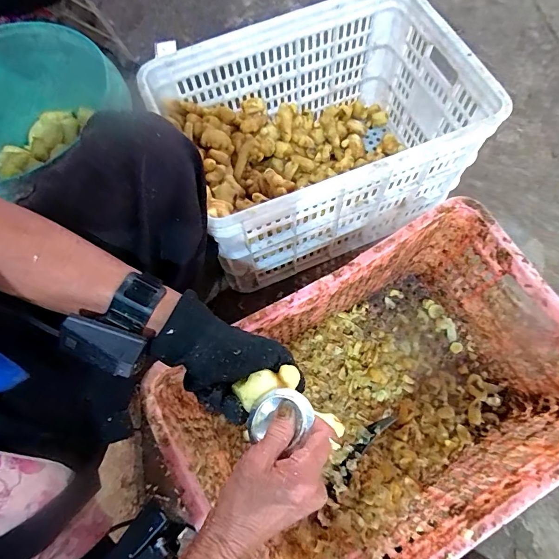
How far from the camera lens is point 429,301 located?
73.4cm

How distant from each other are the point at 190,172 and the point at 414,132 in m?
0.608

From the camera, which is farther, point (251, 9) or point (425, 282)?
point (251, 9)

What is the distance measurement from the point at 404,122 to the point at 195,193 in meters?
0.614

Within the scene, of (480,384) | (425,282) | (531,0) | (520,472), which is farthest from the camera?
(531,0)

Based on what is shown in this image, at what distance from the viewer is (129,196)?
1.263 feet

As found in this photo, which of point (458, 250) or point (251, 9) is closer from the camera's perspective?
point (458, 250)

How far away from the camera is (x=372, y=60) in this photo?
81.2cm

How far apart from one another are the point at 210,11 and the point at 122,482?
1.212 m

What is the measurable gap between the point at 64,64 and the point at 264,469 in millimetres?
702

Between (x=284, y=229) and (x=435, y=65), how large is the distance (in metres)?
0.416

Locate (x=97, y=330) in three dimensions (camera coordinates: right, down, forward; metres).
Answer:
(-0.153, 0.044, 0.319)

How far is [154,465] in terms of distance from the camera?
66.4 centimetres

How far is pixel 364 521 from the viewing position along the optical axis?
51.0cm

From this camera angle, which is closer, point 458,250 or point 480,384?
point 458,250

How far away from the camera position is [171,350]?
1.144ft

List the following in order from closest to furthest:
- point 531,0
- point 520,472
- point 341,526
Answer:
point 520,472
point 341,526
point 531,0

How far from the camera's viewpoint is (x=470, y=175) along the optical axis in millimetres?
824

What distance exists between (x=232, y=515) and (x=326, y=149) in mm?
743

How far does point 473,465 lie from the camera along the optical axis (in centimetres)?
53.5

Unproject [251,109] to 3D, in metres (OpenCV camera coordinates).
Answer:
(-0.057, -0.348, 0.776)

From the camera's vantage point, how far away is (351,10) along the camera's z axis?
26.90 inches

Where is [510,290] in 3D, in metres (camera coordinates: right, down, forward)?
(0.334, 0.017, 0.524)
